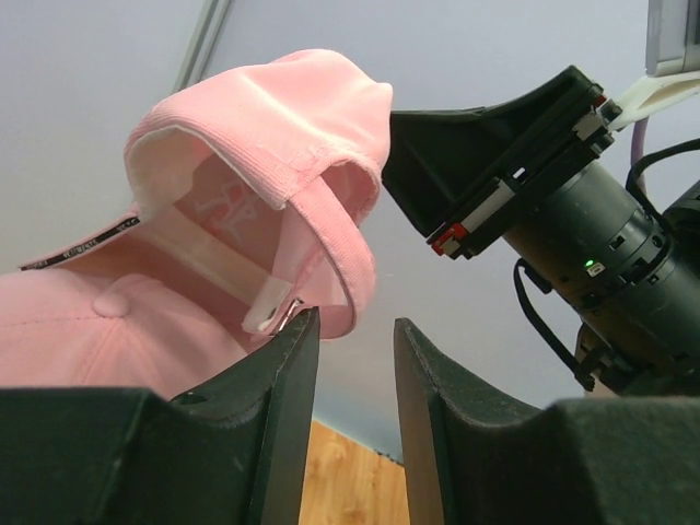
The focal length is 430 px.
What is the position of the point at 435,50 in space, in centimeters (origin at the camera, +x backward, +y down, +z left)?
(-64.5, -32.8, -12.0)

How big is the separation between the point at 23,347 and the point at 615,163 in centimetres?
75.8

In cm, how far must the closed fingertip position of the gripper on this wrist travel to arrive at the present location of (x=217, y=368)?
9.1

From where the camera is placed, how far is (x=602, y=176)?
19.2cm

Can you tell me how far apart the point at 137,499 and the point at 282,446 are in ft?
0.158

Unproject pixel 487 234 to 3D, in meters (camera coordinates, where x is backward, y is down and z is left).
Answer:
(-0.204, -0.015, -0.062)

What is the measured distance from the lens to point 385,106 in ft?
0.596

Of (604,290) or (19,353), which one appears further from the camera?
(604,290)

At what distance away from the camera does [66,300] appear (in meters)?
0.185

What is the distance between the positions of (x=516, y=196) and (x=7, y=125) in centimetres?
54.4

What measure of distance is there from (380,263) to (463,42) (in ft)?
1.258

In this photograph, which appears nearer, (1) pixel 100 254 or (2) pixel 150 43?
(1) pixel 100 254

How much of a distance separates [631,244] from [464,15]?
1.853 ft

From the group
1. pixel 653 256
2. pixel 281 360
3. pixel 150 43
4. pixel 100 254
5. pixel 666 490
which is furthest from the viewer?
pixel 150 43

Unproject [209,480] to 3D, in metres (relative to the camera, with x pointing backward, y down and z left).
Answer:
(-0.051, 0.026, 0.018)

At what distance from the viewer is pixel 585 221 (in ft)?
0.625

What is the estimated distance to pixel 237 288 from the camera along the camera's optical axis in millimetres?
218

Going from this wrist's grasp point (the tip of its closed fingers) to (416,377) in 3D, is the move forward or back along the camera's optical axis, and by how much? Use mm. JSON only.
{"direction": "back", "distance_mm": 60}

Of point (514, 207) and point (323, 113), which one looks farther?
point (514, 207)

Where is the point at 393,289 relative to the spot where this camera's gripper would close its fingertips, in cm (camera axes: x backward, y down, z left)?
(-65.8, 2.5, -6.9)

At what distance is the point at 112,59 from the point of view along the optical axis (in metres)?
0.543

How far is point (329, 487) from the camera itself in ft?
2.422

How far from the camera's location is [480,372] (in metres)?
0.842

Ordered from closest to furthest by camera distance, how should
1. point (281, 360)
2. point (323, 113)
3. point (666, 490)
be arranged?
point (666, 490)
point (281, 360)
point (323, 113)

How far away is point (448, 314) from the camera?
808 millimetres

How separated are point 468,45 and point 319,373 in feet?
2.152

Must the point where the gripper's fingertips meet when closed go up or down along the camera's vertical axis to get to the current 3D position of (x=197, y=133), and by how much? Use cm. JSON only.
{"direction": "up", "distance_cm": 5.6}
